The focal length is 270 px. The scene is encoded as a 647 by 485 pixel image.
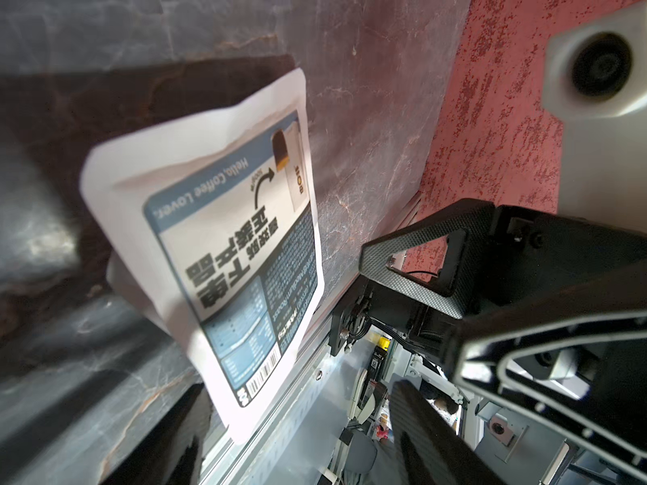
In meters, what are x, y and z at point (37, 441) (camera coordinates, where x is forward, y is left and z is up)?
(0.071, 0.081, -0.053)

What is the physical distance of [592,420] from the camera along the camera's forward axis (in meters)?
0.089

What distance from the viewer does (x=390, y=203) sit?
1.231 ft

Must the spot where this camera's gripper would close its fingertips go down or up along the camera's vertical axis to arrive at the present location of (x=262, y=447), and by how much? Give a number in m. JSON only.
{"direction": "down", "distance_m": 0.107}

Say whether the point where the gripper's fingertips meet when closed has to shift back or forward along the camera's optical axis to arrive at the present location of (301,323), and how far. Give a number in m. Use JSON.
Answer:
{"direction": "forward", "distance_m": 0.054}

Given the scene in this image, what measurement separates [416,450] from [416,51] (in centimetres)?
30.0

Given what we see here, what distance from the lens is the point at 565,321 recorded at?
79mm

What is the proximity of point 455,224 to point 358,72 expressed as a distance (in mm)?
106

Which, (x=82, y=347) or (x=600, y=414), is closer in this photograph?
(x=82, y=347)

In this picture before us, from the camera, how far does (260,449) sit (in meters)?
0.219

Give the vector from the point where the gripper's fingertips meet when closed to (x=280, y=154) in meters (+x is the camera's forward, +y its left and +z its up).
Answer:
(0.009, 0.009, 0.082)

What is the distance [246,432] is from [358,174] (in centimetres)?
18.5

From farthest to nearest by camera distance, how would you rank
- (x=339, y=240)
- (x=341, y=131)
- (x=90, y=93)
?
(x=339, y=240)
(x=341, y=131)
(x=90, y=93)

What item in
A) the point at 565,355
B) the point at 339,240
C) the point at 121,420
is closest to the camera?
the point at 121,420

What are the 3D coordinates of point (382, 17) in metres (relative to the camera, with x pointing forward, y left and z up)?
(0.180, -0.037, 0.137)

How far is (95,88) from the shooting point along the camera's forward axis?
59 mm

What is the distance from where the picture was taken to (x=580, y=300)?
83mm

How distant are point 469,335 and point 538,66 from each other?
55.5cm

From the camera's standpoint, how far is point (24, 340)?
0.061m

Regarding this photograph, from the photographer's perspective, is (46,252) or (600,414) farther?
(600,414)

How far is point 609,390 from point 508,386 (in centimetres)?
4.1

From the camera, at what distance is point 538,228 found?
0.143 metres

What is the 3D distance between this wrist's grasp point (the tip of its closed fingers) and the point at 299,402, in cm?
20.4

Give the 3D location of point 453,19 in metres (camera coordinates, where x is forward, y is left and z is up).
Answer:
(0.354, -0.160, 0.262)

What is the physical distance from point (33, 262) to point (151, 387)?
2.58 inches

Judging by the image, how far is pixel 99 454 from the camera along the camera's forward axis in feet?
0.296
